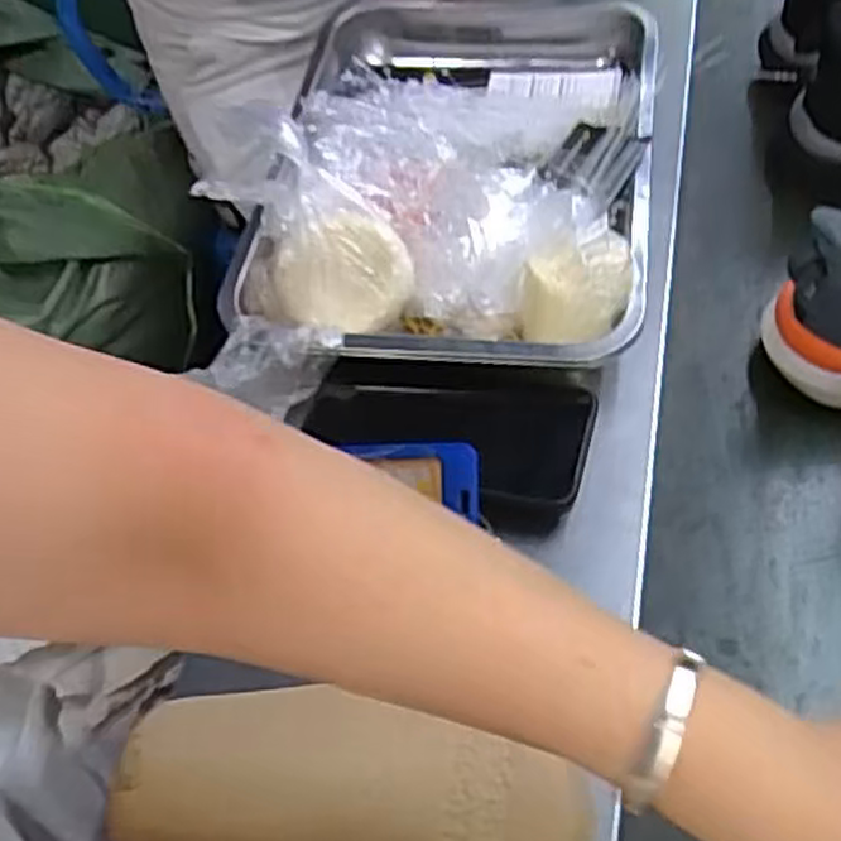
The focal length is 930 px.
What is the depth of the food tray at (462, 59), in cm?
64.1
